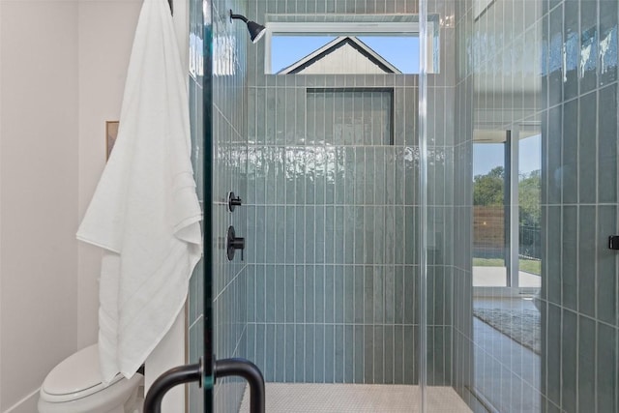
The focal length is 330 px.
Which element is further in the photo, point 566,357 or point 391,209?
point 391,209

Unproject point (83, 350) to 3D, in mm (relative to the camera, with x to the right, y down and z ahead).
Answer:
(-670, 427, 983)

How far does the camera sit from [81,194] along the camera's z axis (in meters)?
0.92

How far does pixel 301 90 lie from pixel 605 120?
1395 mm

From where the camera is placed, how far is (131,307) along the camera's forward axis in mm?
797

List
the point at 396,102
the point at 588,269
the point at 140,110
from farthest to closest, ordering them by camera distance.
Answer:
1. the point at 396,102
2. the point at 588,269
3. the point at 140,110

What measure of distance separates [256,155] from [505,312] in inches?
56.6

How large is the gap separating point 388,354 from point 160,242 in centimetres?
162

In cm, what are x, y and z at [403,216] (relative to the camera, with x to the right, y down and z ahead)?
(56, 6, 195)

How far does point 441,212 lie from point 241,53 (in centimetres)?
123

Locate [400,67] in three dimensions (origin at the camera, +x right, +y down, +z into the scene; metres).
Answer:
(0.55, -0.84, 2.00)

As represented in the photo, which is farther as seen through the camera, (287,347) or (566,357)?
(287,347)

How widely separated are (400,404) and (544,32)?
179 centimetres

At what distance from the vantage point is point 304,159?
6.32 feet

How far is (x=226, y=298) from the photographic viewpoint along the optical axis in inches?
52.4

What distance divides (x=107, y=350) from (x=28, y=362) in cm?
42

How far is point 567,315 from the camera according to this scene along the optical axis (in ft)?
3.47

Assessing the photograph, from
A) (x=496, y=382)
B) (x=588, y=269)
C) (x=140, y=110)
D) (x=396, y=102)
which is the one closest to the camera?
(x=140, y=110)

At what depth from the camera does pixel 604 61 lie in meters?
0.94

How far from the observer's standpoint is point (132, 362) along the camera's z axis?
803 mm

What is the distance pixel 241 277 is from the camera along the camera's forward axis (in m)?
1.72

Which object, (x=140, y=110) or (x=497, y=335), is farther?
(x=497, y=335)

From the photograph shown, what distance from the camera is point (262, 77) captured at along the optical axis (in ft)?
6.30
